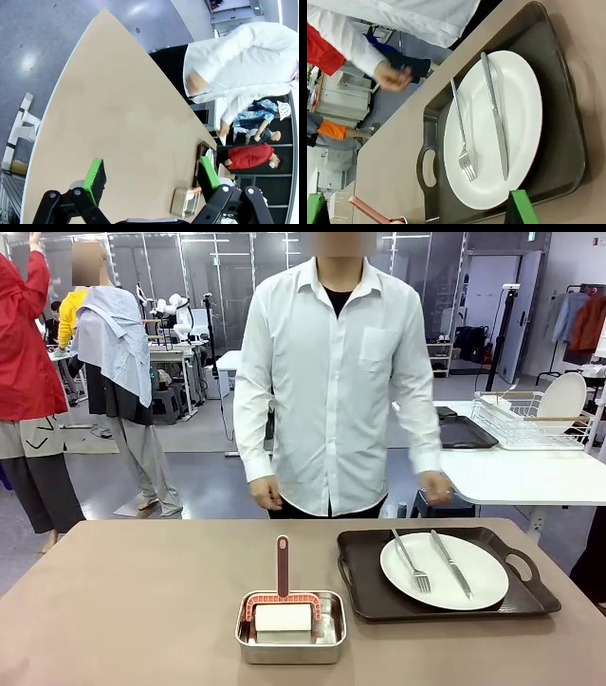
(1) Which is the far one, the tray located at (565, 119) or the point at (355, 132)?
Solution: point at (355, 132)
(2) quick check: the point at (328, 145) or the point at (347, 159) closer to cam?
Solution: point at (328, 145)
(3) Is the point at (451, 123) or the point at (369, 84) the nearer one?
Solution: point at (451, 123)
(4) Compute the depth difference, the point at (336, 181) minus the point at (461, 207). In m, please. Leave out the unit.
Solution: 4.73
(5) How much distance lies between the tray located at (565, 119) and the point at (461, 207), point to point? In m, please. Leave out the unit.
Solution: 0.27
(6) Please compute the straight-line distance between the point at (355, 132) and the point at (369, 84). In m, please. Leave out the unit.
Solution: 0.89
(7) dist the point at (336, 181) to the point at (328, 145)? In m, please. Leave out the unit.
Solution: 0.94
